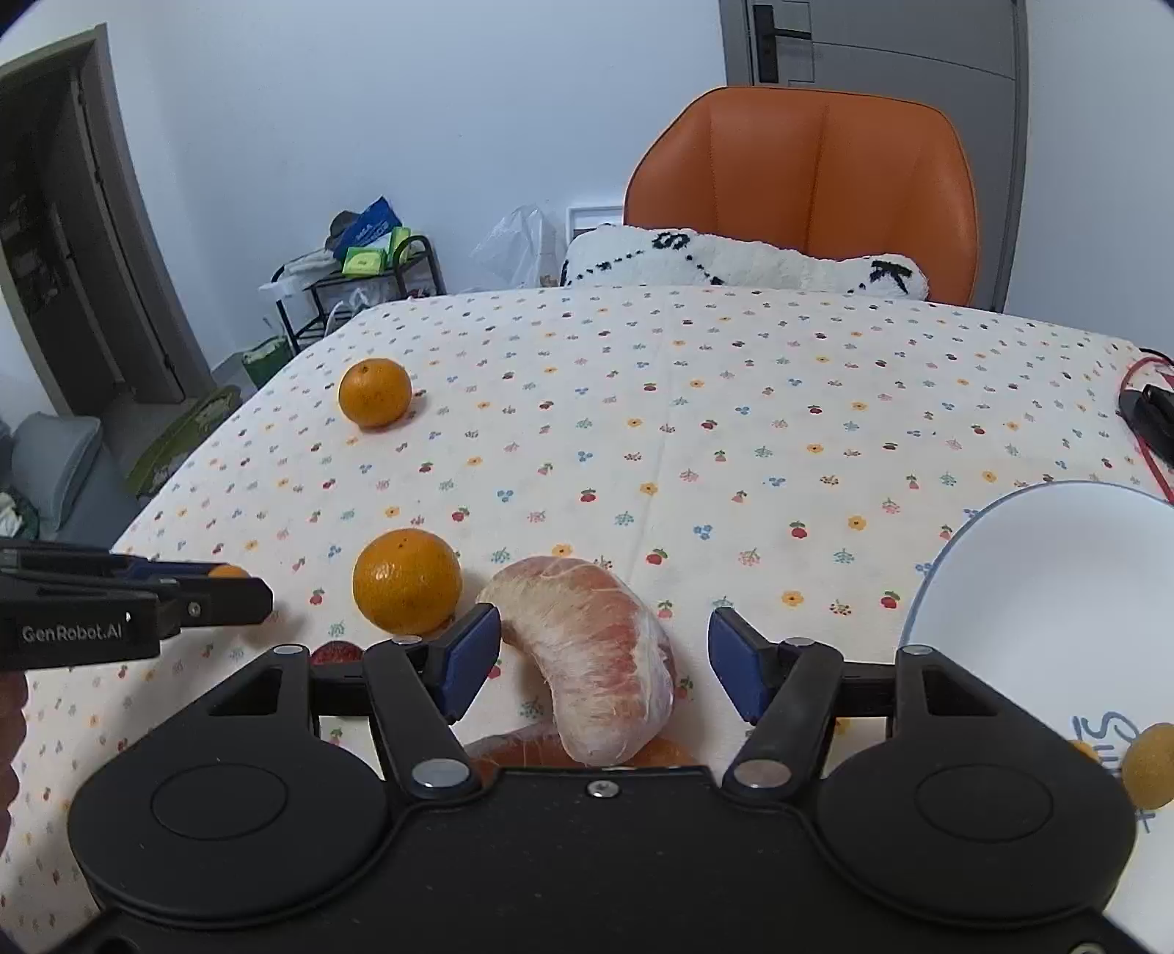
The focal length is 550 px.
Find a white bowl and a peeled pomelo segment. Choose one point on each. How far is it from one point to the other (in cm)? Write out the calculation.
White bowl: pixel (1043, 588), depth ≈ 14.2 cm
Peeled pomelo segment: pixel (599, 654), depth ≈ 14.2 cm
Gap in the image plane ≈ 15.4 cm
Depth gap = 14.2 - 14.2 = 0.0 cm
Straight-line distance = sqrt(gap in the image plane^2 + depth gap^2) = sqrt(15.4^2 + 0.0^2) = 15.4 cm
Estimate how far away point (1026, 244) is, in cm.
110.2
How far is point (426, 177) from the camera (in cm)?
152.8
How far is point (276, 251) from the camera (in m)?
1.813
